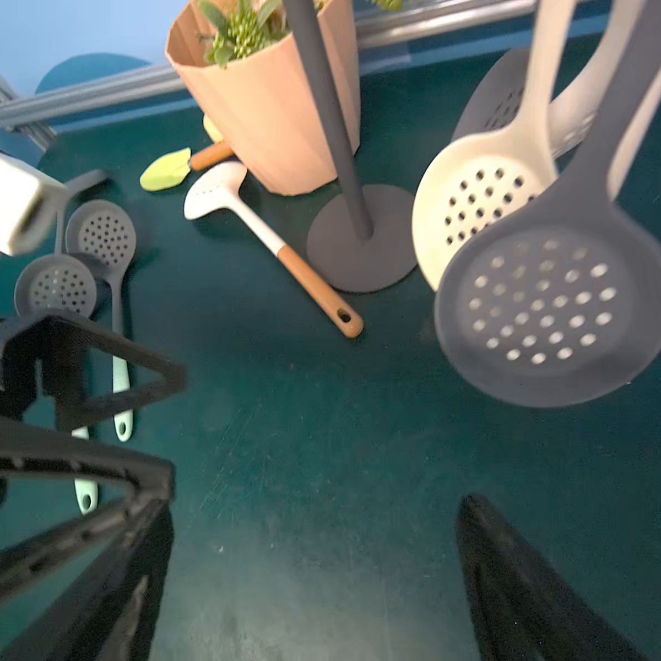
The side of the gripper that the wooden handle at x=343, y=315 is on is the right.
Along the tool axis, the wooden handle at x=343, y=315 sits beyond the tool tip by 0.272 meters.
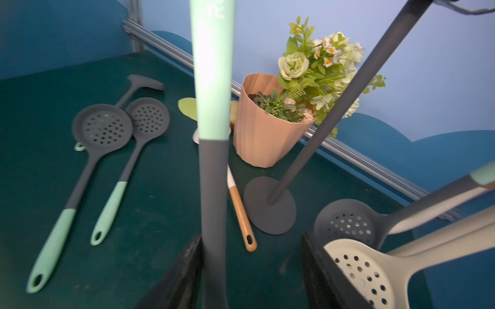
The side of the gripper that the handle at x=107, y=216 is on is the left.
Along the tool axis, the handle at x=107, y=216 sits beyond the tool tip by 0.157 meters.
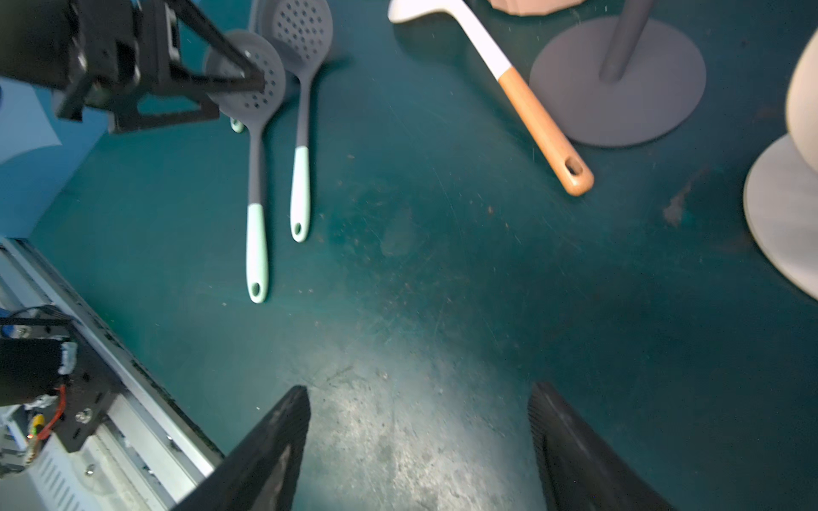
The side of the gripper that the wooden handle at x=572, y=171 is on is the right.
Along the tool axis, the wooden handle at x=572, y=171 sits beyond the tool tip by 0.180 meters.
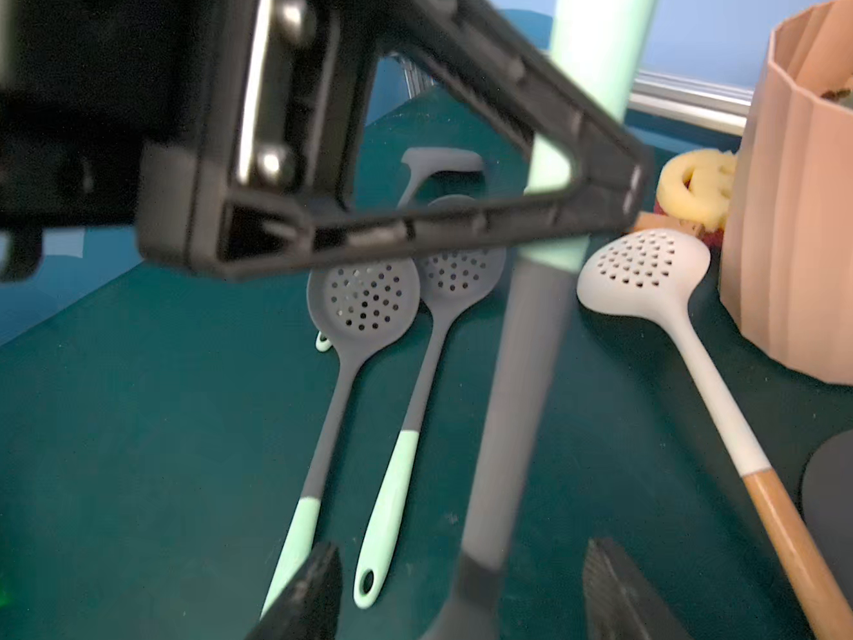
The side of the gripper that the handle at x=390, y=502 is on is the left.
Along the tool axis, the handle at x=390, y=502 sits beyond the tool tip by 0.150 meters.
